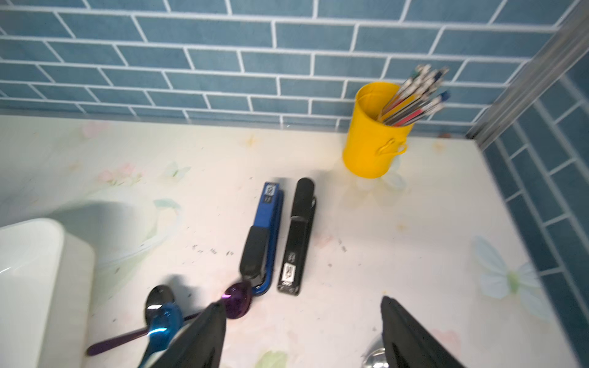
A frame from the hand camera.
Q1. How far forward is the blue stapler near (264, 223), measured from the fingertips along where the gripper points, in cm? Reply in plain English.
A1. The forward offset of the blue stapler near (264, 223) from the gripper's fingertips along the gripper's pointing direction is 17.1 cm.

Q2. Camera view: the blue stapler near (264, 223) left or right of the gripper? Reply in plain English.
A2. For alignment with the blue stapler near (264, 223), the direction of travel is left.

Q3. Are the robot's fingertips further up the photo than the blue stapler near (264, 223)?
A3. No.

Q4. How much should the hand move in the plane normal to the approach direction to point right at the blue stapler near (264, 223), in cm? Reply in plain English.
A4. To center the blue stapler near (264, 223) on the tool axis, the gripper moves 4.3 cm to the left and 8.0 cm down.

